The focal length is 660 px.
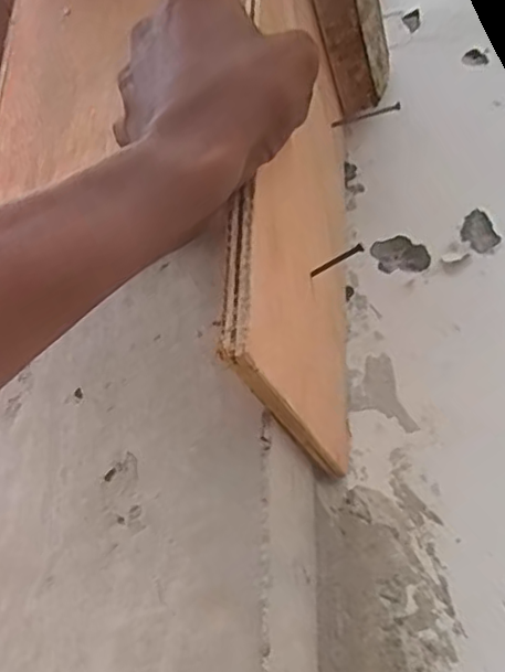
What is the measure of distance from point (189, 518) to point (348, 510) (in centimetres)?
11.6

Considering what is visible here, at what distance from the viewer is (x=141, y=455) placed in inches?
12.12

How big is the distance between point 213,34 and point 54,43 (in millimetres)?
237

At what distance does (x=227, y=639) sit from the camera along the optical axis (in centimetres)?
25.9

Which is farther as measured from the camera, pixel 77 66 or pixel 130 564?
pixel 77 66

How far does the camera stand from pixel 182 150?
23.7cm

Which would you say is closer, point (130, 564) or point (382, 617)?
point (130, 564)

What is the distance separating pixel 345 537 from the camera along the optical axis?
361mm

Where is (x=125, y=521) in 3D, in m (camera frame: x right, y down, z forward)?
(-0.059, 0.087, 0.295)

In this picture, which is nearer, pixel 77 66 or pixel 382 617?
pixel 382 617

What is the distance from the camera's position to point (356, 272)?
1.525 feet

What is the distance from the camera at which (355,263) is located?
465 mm

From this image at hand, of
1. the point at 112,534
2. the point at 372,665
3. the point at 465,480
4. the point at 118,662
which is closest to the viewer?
the point at 118,662

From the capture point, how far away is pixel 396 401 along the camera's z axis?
421 millimetres

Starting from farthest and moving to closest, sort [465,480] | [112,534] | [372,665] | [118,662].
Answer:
[465,480] > [372,665] > [112,534] > [118,662]

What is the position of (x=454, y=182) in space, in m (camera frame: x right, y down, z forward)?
(0.136, -0.102, 0.488)

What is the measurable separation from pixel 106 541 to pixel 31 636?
5.6 cm

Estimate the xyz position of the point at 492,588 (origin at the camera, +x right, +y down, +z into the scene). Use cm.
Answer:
(13.0, 13.9, 36.8)

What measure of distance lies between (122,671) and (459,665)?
0.19 meters

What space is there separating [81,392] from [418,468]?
0.20 meters

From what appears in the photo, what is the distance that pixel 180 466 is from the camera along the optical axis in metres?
0.30

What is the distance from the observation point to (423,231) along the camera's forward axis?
1.558 ft

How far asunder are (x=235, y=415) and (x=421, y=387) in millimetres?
165
